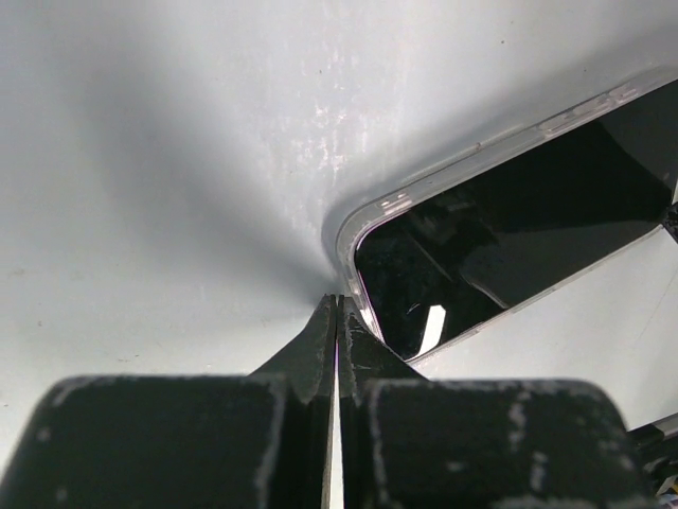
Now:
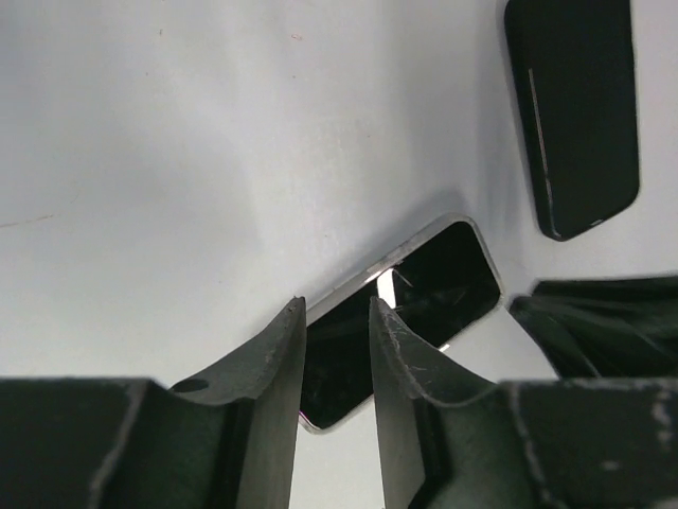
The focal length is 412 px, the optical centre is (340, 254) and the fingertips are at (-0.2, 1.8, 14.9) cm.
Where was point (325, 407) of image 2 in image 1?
[416, 331]
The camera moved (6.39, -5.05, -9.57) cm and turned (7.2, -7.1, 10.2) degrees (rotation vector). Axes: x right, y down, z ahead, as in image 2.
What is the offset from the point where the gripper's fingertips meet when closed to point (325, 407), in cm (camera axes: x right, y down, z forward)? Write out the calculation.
Match in image 1: (416, 331)
Lens distortion: small
With the camera's turn undone = (416, 331) rotated by (-7.2, 7.1, -10.2) degrees = (492, 369)
Shift in x = 492 − 325 = 167 px
Pixels from centre = 492 − 340 = 152 px
Depth = (focal length × move right − pixels from centre × move ahead) / shift = (412 × 6.39 − 152 × (-9.57)) / 167 = (2632.68 − (-1454.64)) / 167 = 4087.32 / 167 = 24.5 cm
Right of the camera = (x − centre x) × depth / focal length = (325 − 340) × 24.5 / 412 = -0.9 cm
Down from the camera = (y − centre y) × depth / focal length = (407 − 254) × 24.5 / 412 = 9.1 cm
Offset = (right, down, depth) − fingertips = (-0.9, 9.1, 24.5) − (-0.2, 1.8, 14.9) = (-0.7, 7.3, 9.6) cm
Between the fingers? no
